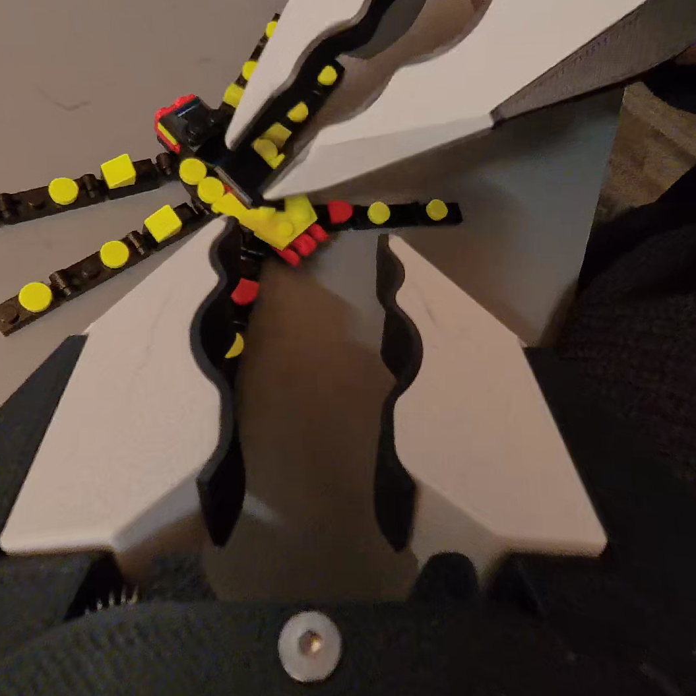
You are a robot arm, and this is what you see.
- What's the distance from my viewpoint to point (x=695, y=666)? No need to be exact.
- I'd estimate 6 cm.
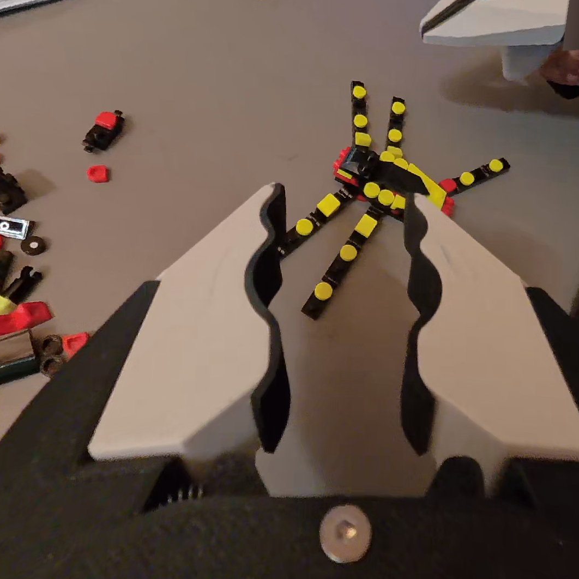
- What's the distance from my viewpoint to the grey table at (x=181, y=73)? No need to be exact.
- I'd estimate 25 cm.
